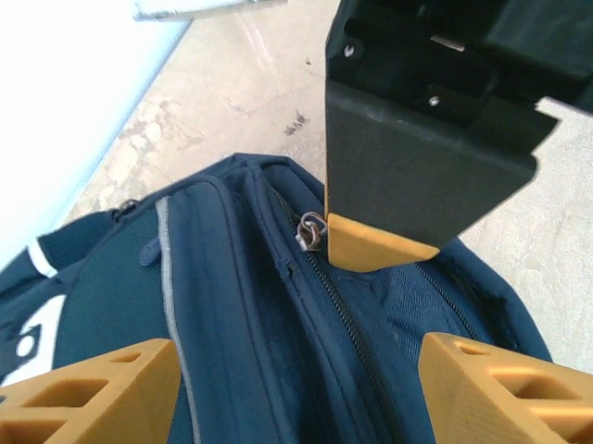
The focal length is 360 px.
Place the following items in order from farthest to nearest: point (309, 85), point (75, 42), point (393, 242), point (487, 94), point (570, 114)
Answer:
point (75, 42), point (309, 85), point (570, 114), point (393, 242), point (487, 94)

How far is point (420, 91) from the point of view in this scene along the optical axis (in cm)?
8.9

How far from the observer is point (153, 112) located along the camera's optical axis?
0.501 metres

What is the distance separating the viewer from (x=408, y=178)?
0.096 meters

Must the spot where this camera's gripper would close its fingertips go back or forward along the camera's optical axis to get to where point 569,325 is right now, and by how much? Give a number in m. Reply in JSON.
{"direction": "forward", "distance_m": 0.127}

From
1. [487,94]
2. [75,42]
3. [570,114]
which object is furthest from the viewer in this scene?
[75,42]

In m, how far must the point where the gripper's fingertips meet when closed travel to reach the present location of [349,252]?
0.040

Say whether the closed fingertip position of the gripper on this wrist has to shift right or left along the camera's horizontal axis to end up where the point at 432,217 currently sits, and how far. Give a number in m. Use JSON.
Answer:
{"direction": "right", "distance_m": 0.038}

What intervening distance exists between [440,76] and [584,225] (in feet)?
0.759

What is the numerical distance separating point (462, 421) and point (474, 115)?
70mm

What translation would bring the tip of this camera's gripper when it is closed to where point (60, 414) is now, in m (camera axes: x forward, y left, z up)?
(-0.034, 0.040, 0.002)

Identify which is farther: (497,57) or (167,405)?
(167,405)

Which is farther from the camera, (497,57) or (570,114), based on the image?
(570,114)

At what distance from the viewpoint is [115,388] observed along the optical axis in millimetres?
67

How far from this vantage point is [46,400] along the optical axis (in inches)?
2.65

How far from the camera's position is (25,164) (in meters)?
0.473

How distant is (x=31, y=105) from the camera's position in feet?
1.534

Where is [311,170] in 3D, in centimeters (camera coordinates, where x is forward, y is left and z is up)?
(35.0, -1.8, 4.7)

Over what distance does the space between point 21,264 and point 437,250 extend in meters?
0.372

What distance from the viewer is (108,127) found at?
1.877ft

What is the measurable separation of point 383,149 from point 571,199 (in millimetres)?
242

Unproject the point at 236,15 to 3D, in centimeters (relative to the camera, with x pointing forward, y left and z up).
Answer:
(55.8, 8.7, 31.9)

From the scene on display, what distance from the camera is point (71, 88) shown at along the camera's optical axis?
1.675 feet

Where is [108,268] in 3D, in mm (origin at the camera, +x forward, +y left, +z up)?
(238, 122, -33)

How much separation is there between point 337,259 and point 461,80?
7.0 cm

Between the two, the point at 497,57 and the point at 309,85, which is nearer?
the point at 497,57

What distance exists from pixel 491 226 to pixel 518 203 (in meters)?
0.028
